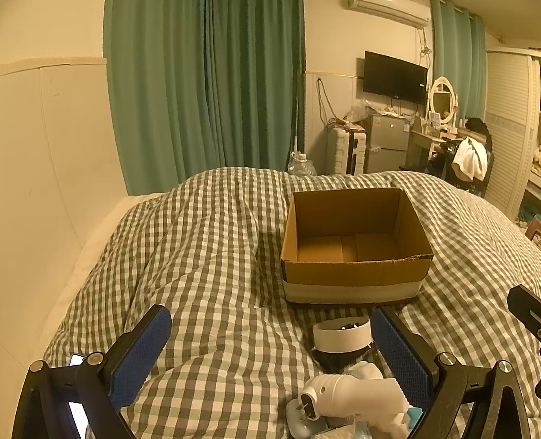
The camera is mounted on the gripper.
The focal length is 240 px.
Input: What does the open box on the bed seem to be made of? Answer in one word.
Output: Cardboard
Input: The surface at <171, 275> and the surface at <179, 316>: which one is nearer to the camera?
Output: surface at <179, 316>
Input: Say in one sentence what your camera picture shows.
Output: An open, empty cardboard box sits on a bed with a checkered cover, with a white device and other small items in front of it and a bedroom behind.
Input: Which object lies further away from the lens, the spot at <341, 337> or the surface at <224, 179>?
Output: surface at <224, 179>
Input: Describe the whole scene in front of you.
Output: You are looking over a bed with a checkered cover, where an empty open box sits behind a few white items, with dark gripper fingers with blue pads at the lower edge. Behind the bed are green curtains, a wall-mounted screen, a small fridge-like cabinet and a dressing table with an oval mirror. An air conditioner is partly visible high on the wall.
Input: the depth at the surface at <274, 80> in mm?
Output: 2133
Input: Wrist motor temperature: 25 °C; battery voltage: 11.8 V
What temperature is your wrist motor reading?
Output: 25 °C
